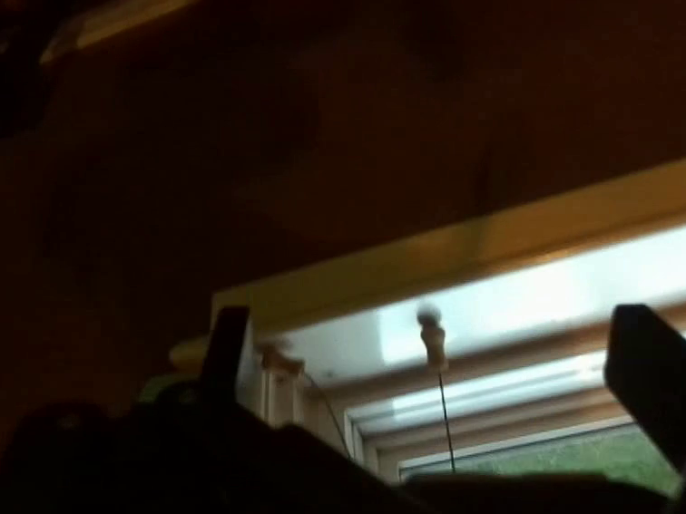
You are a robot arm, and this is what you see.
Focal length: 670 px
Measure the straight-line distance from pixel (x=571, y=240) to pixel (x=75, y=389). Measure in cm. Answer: 46.0 centimetres
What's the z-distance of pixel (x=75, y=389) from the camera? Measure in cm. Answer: 62.1 centimetres
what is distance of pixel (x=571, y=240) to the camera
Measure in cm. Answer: 48.0 centimetres
